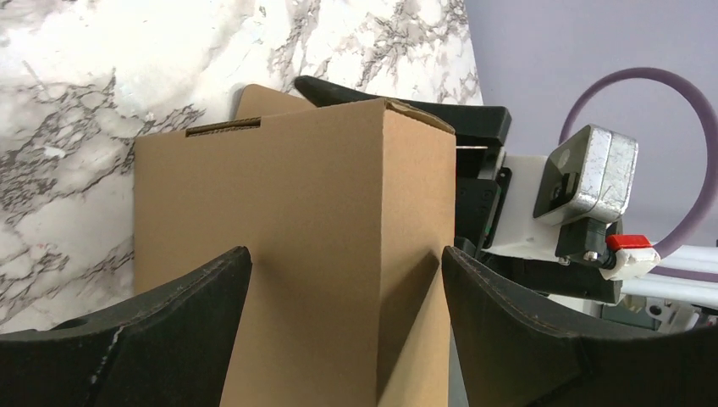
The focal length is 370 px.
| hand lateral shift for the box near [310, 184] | 1.2 cm left |
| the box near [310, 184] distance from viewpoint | 13.3 cm |
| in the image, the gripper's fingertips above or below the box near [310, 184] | below |
